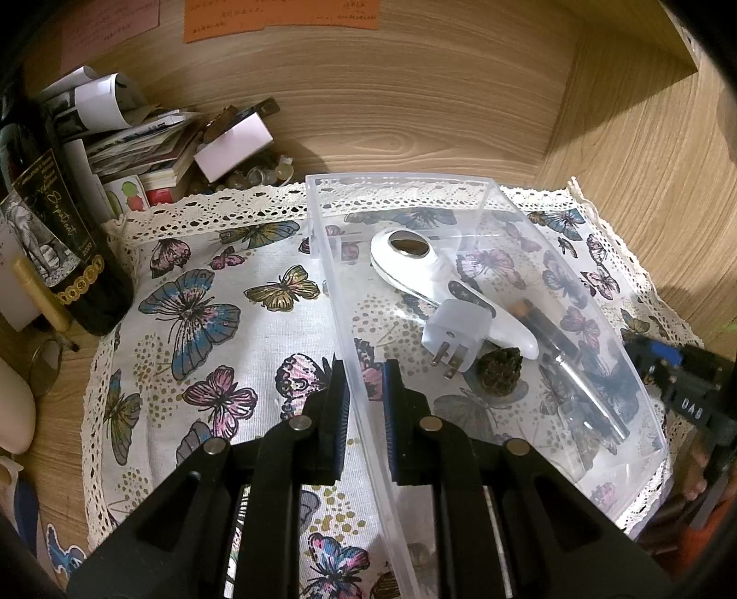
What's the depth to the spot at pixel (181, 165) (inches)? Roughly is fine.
7 in
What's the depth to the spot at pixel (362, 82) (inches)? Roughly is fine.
10 in
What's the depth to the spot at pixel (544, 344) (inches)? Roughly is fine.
8 in
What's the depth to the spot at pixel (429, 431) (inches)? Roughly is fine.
3 in
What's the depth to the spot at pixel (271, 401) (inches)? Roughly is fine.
6 in
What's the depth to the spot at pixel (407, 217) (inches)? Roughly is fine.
11 in
